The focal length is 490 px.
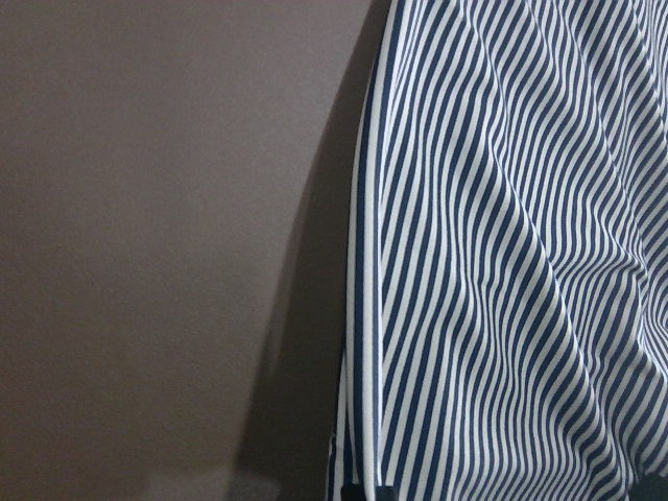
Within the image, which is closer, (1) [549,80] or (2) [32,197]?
(2) [32,197]

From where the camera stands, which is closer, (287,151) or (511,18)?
(287,151)

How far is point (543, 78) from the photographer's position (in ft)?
0.802

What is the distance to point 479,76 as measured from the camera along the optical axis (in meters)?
0.221

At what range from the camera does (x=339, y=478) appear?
0.475 ft

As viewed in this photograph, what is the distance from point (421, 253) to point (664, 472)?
0.194 m

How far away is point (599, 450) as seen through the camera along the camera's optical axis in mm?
237

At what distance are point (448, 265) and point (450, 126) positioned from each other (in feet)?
0.204

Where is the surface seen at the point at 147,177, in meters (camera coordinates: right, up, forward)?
(-0.058, 0.023, 0.151)

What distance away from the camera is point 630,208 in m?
0.284

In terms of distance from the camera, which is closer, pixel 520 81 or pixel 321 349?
pixel 321 349

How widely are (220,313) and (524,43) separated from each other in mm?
197

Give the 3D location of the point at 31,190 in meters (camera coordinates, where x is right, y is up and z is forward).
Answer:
(-0.084, 0.018, 0.135)

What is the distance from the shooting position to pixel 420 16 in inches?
8.08

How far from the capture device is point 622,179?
0.279 metres

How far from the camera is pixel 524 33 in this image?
23.9 centimetres

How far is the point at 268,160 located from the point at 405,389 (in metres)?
0.102

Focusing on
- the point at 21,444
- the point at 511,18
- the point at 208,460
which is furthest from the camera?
the point at 511,18

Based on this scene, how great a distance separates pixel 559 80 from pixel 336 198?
0.486 feet

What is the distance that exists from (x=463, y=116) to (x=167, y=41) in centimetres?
12.6

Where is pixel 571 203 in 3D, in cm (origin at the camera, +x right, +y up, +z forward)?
(12.4, 2.6, 25.3)

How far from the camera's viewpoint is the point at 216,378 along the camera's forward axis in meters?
0.158

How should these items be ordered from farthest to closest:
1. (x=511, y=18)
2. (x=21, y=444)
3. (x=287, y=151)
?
(x=511, y=18)
(x=287, y=151)
(x=21, y=444)
